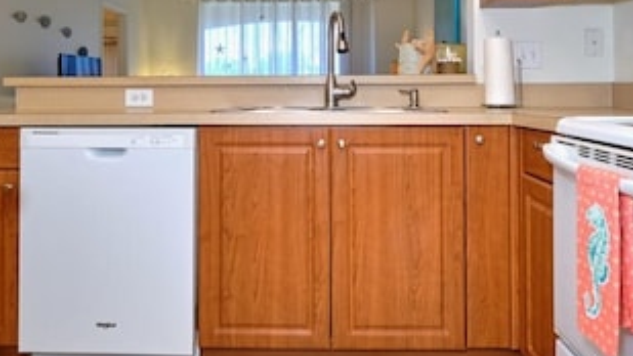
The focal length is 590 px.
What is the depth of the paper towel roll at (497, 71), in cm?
226.8
